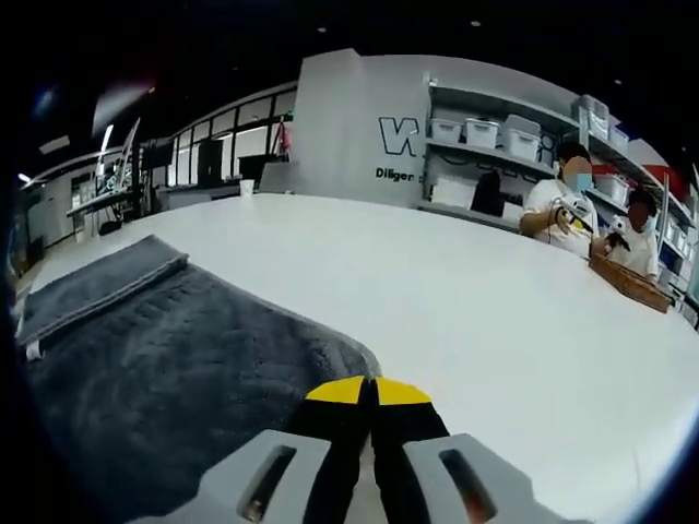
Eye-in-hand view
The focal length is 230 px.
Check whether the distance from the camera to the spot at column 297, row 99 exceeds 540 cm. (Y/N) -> N
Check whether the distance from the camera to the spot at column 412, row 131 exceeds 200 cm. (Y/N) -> Y
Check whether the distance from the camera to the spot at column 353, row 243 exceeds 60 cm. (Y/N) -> N
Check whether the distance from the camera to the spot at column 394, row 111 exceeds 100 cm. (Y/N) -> Y
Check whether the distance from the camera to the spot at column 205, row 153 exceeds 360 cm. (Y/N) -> N
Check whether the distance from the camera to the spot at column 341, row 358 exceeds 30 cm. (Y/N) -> N
